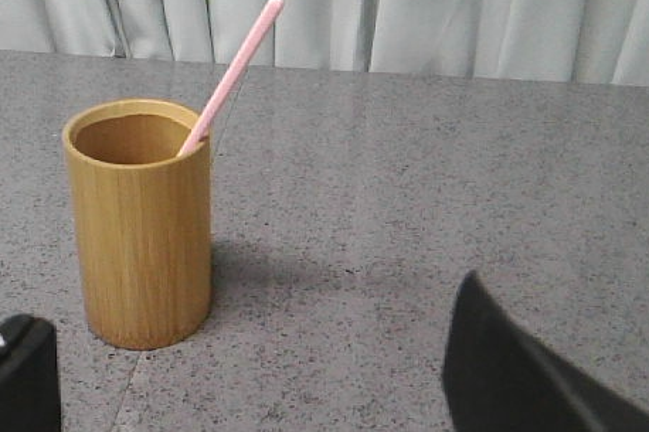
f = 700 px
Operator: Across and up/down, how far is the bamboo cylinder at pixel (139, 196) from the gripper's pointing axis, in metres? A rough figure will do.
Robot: Left: 0.05 m; down: 0.07 m
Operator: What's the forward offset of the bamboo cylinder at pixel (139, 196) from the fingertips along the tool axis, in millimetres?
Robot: 238 mm
